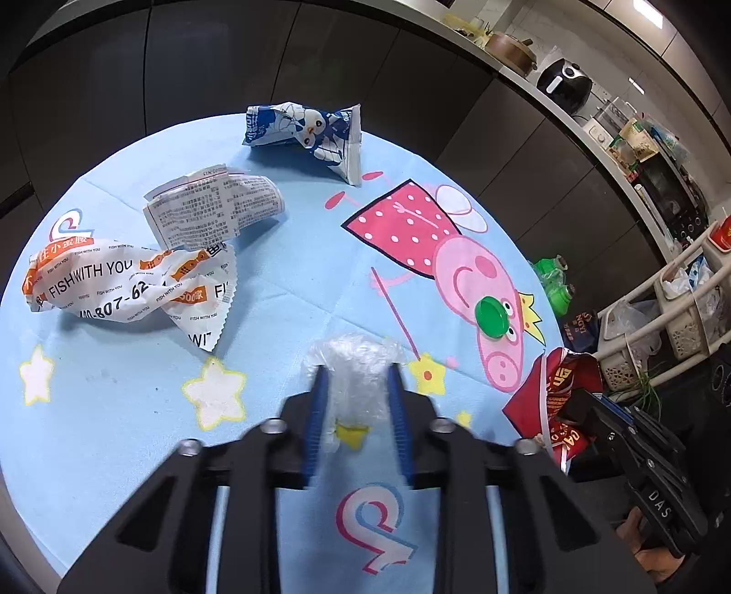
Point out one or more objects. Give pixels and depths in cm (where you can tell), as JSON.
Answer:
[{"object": "green bottle cap", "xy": [494, 315], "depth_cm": 22.9}, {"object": "round blue table", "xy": [293, 292], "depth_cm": 17.7}, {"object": "blue-and-white snack bag", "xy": [306, 132], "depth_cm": 19.6}, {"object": "white printed wrapper", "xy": [215, 210], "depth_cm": 12.5}, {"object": "crumpled clear plastic wad", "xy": [354, 370]}]

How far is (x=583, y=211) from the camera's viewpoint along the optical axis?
0.877 m

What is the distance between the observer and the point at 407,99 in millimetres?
829

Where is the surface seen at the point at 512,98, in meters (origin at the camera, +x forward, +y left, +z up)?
(0.875, -0.706, 0.958)

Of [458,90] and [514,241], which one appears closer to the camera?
[458,90]

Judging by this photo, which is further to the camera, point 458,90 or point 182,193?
point 458,90

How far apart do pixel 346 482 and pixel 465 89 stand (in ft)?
4.542

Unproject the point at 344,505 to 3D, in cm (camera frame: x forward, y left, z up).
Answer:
(12.7, 0.8, -10.9)

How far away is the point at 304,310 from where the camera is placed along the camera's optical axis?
0.174m

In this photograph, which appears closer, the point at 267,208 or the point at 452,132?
the point at 267,208

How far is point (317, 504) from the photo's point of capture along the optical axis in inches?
4.86

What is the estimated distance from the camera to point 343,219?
0.733 ft

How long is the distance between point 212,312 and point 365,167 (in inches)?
8.65

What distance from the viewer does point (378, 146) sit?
0.303m

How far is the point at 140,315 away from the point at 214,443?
79mm

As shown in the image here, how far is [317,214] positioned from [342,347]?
0.393ft

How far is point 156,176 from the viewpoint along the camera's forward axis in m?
0.177

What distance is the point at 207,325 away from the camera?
136mm
